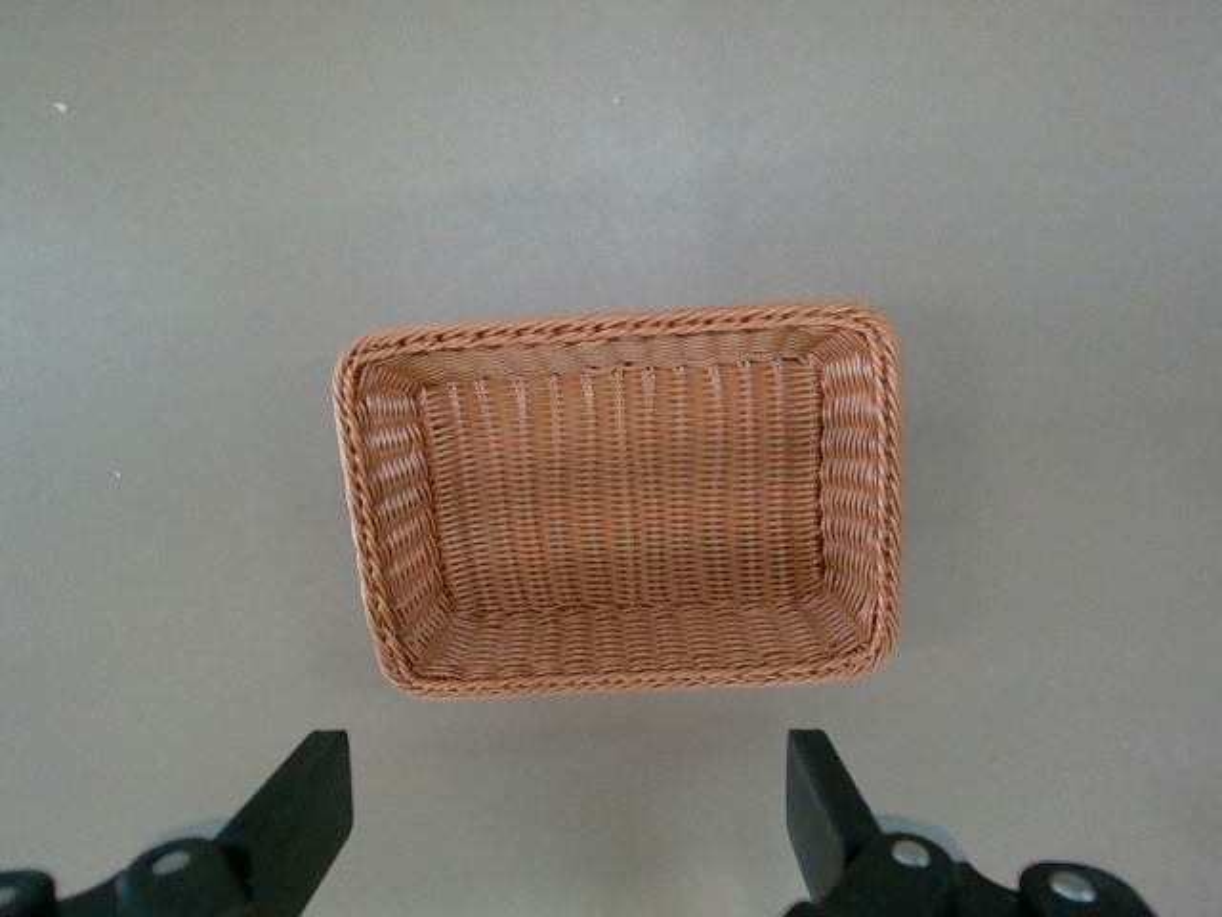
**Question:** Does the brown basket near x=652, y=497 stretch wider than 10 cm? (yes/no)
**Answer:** Yes.

